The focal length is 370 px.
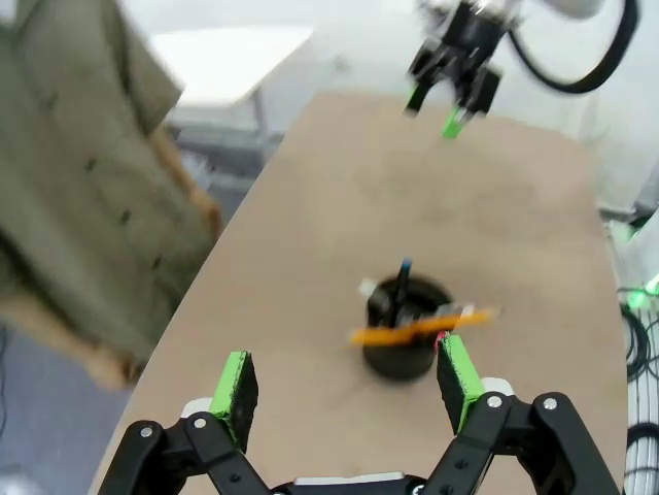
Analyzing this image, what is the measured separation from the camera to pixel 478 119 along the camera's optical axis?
0.692 metres

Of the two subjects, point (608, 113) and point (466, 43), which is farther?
point (608, 113)

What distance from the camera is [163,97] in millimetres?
547

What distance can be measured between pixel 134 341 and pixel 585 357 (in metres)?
0.628

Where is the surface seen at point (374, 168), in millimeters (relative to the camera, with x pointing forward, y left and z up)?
(592, -73, 137)

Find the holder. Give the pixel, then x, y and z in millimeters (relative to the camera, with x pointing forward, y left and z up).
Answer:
(402, 361), at (334, -68, -101)

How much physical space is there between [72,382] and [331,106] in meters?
1.448

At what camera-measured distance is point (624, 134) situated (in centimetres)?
126.9

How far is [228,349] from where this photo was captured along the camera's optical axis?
407 millimetres

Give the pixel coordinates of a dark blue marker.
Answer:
(402, 279)

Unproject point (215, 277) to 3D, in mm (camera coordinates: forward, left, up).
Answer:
(467, 147, -32)

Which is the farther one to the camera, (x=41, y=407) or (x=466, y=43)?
(x=41, y=407)

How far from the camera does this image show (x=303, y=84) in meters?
1.889

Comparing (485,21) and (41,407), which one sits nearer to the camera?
(485,21)

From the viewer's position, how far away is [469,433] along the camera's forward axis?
0.082 m

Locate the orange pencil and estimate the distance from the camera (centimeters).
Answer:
(422, 328), 31.4 centimeters

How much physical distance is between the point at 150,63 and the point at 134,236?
28.4 centimetres

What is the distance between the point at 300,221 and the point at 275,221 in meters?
0.035

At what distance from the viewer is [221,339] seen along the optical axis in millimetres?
414

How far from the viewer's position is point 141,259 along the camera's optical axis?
499 mm
